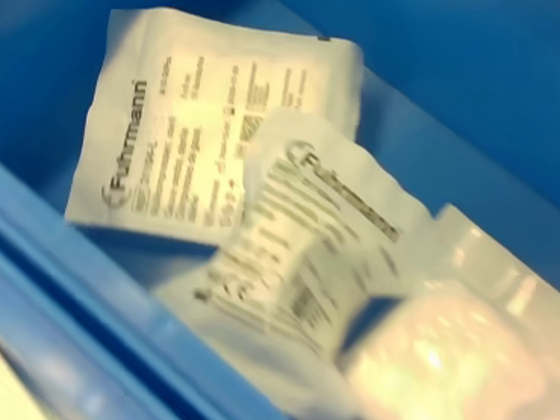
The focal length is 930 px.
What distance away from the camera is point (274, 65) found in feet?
0.95

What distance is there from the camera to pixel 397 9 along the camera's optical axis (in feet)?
0.94

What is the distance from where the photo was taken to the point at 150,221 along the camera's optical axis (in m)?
0.27

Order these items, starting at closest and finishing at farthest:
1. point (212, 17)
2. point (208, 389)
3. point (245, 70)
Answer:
point (208, 389)
point (245, 70)
point (212, 17)

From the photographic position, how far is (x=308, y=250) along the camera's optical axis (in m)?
0.24

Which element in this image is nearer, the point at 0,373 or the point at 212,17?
the point at 0,373

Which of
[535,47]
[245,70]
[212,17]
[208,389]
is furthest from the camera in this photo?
[212,17]

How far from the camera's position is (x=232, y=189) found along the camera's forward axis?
0.28m

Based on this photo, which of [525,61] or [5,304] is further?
[525,61]

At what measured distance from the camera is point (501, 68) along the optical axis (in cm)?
27.1

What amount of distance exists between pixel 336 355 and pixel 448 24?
0.334ft

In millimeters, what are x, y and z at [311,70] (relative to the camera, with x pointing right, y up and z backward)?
(10, 44, -289)

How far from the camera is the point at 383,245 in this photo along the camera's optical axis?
0.26 m

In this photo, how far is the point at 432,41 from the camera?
11.29 inches

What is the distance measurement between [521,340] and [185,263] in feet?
0.34

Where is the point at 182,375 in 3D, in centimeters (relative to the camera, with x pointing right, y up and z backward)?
(-1.9, -3.3, -18.7)

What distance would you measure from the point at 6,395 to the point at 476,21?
0.565 feet

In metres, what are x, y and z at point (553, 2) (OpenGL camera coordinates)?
(0.069, 0.053, -0.235)

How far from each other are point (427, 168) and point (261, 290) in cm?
10.2

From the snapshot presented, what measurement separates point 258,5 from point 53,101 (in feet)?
0.27

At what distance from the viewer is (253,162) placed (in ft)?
0.85

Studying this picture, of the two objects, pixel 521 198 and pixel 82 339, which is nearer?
pixel 82 339
